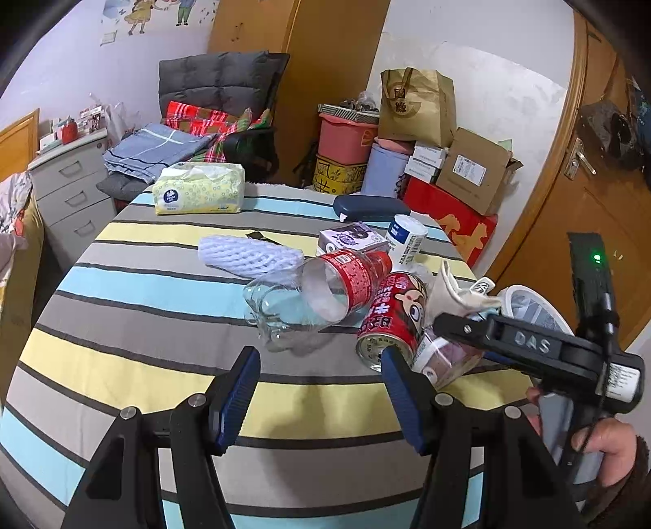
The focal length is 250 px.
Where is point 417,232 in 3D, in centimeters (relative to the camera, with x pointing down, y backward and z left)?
(-6.3, -27.7, -11.2)

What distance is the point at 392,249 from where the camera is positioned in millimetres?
299

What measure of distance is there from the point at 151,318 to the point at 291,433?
0.154 meters

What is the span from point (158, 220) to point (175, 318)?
18.7cm

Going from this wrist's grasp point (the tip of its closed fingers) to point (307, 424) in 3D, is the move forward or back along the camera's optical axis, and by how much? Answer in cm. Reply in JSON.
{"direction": "forward", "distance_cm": 2.5}

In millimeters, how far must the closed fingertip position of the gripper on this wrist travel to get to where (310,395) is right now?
63

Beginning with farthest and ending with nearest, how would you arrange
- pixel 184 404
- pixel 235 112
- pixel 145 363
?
pixel 235 112, pixel 145 363, pixel 184 404

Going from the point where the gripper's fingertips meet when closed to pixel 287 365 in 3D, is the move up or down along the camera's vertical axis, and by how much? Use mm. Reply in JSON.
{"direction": "down", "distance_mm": 27}

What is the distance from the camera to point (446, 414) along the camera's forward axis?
6.5 centimetres

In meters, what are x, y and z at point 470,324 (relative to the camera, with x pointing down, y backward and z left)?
(0.024, -0.135, -0.091)

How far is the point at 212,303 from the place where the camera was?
214 millimetres

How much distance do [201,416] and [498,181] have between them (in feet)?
3.078

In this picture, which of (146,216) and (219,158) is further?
(219,158)

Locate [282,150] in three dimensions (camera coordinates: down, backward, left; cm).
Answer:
(-56.3, -92.3, 16.8)

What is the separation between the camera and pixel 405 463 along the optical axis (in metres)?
0.142

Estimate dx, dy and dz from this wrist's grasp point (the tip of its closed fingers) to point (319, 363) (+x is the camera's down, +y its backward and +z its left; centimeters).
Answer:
(2.8, -6.4, 0.2)

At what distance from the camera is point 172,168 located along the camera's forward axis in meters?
0.288

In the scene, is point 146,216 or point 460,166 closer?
point 146,216

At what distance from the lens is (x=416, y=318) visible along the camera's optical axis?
0.619 feet

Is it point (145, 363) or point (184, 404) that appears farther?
point (145, 363)

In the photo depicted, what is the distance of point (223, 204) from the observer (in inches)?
12.49

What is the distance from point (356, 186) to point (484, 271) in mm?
713

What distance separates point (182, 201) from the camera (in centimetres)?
29.4

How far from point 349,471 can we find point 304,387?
7.2cm

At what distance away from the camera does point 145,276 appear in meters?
0.215

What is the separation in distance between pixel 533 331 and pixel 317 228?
29.5cm

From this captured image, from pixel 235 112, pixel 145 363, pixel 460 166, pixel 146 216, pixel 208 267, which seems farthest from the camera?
pixel 460 166
